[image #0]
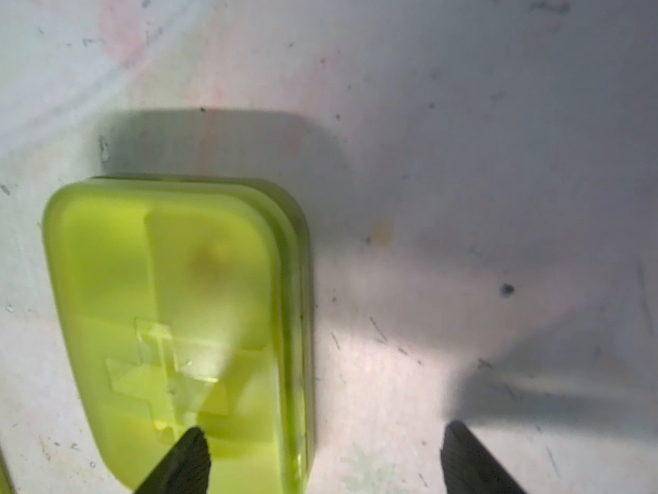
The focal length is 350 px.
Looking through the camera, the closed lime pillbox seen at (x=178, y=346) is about 93 millimeters away.
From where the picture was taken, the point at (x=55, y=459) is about 165 millimeters away.
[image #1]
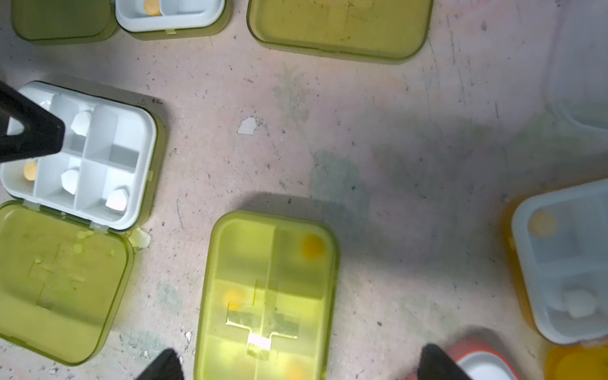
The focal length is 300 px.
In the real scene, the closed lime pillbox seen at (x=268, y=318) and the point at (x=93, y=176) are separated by 138 millimeters, point to point.
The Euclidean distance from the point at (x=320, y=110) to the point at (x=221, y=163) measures 66 millimeters.
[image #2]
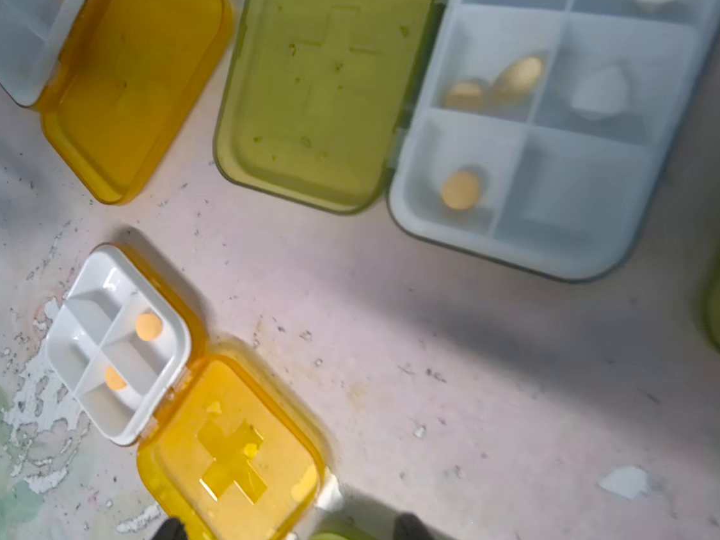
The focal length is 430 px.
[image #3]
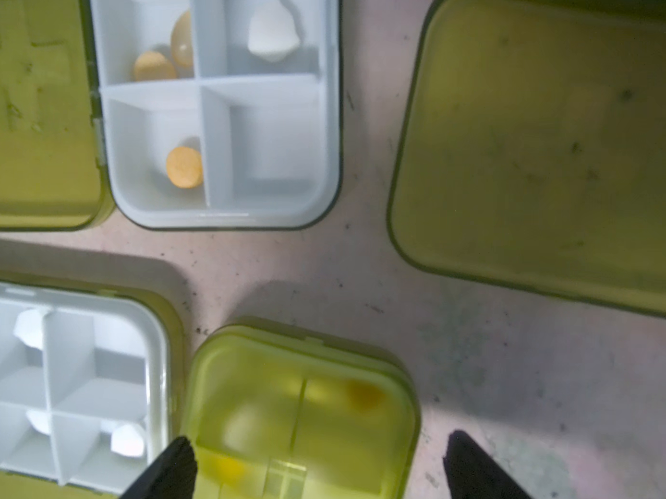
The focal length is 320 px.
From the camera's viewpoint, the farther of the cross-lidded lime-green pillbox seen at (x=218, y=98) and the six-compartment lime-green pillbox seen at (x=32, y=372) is the six-compartment lime-green pillbox.
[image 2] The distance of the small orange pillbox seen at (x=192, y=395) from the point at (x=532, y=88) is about 162 millimeters.
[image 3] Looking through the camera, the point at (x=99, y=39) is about 87 millimeters away.
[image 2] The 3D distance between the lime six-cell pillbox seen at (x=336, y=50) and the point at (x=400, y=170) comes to 51 millimeters.
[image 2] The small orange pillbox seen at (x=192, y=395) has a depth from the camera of 175 millimeters.
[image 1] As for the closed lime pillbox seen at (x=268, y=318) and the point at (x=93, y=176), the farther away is the point at (x=93, y=176).
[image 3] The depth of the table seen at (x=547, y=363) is 107 millimeters.
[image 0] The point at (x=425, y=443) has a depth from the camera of 110 millimeters.
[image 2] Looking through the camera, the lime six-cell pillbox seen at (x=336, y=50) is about 166 millimeters away.
